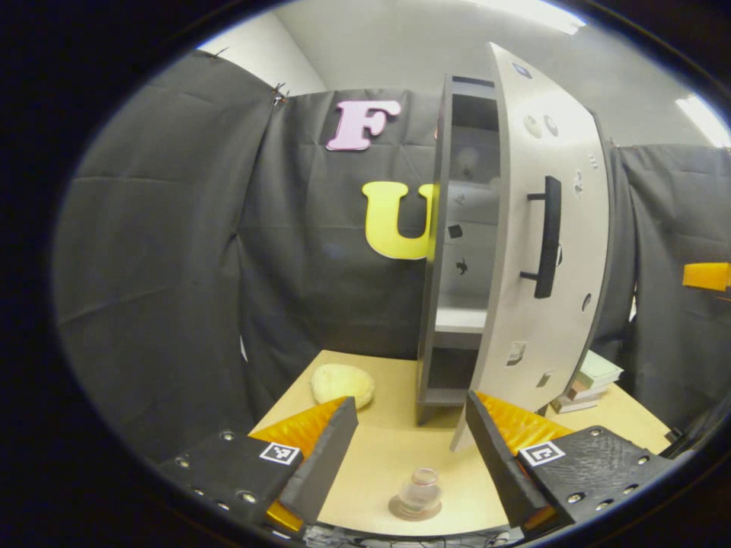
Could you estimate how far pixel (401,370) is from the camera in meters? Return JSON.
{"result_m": 0.799}
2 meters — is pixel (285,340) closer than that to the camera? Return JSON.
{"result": true}
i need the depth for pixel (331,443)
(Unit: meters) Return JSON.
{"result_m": 0.094}
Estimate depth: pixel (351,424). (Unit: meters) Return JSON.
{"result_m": 0.131}
